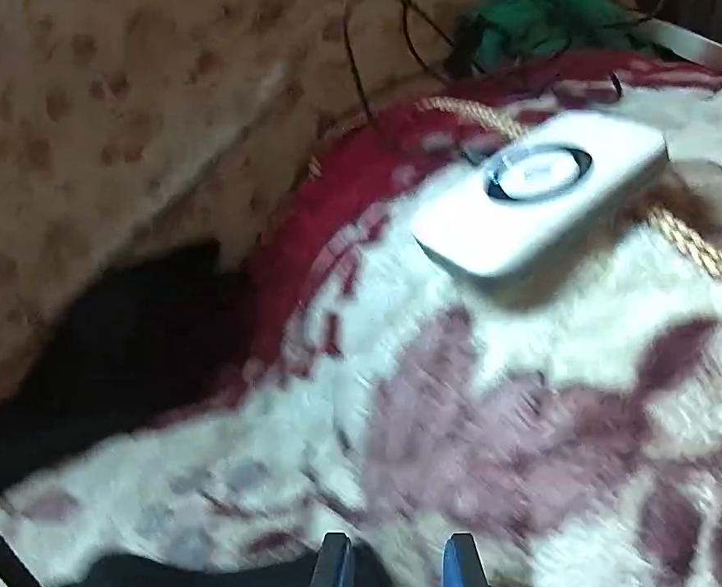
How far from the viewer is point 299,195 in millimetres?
385

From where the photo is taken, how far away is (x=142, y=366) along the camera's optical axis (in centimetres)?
32.5

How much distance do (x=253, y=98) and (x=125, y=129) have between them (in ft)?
0.411

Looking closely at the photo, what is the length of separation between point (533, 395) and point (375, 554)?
3.59 inches

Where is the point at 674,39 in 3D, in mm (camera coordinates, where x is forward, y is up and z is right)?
(360, 253, 270)

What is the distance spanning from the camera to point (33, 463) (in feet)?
0.986

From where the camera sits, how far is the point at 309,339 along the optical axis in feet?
0.989

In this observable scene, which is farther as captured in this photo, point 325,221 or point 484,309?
point 325,221

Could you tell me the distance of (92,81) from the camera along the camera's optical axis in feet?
1.386

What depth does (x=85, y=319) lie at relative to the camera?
0.328 metres

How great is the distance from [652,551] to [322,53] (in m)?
0.444

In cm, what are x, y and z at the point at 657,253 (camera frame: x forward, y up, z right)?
(13.6, 1.6, 8.8)

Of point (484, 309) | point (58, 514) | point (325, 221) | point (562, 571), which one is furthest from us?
point (325, 221)

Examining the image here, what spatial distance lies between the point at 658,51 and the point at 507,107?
21.9cm

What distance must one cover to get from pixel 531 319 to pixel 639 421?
0.055 meters

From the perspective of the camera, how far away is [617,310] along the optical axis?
0.128m

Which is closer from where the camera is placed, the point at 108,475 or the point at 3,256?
the point at 108,475

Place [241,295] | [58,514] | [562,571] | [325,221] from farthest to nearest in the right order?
[241,295] → [325,221] → [58,514] → [562,571]

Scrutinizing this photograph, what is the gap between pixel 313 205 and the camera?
355 millimetres

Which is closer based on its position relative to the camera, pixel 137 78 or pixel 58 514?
pixel 58 514

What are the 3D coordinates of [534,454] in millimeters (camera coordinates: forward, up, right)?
(123, -41, 46)

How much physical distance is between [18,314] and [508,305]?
43.2cm

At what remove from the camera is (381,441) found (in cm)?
19.7
